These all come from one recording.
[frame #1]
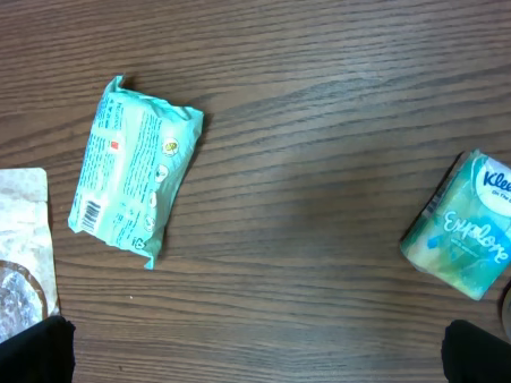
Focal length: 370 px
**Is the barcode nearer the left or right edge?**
Left

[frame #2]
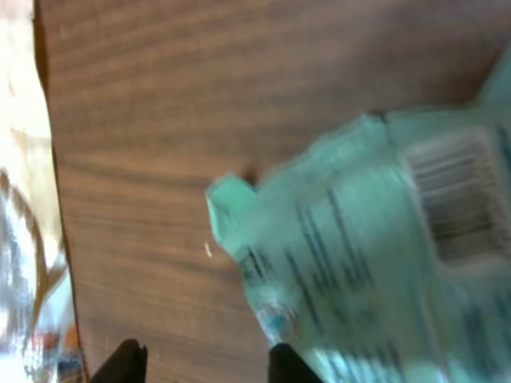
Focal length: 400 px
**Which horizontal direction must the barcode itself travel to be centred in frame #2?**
Left

